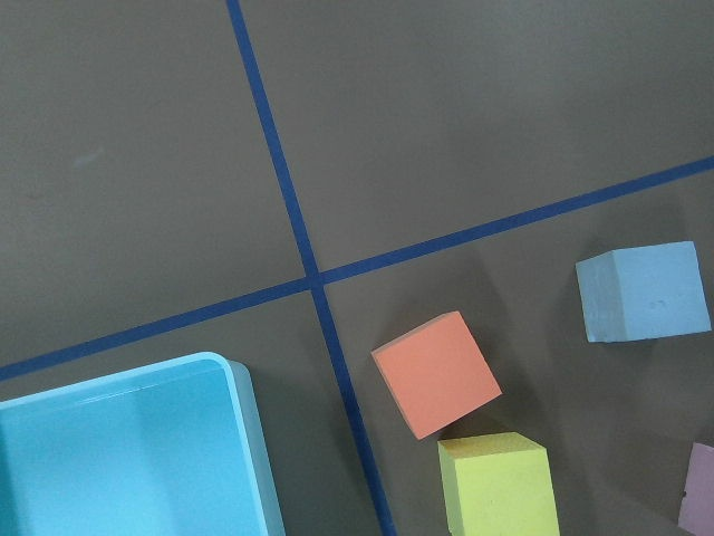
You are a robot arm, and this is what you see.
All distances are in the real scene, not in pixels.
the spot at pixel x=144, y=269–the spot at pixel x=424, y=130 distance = 24.2 cm.
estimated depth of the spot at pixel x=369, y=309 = 39.4 cm.
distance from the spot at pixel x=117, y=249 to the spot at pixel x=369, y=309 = 19.7 cm.
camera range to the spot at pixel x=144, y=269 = 39.2 cm.
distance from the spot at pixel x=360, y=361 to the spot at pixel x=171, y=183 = 19.9 cm.
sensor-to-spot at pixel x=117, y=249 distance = 39.3 cm.
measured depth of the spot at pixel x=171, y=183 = 40.0 cm.
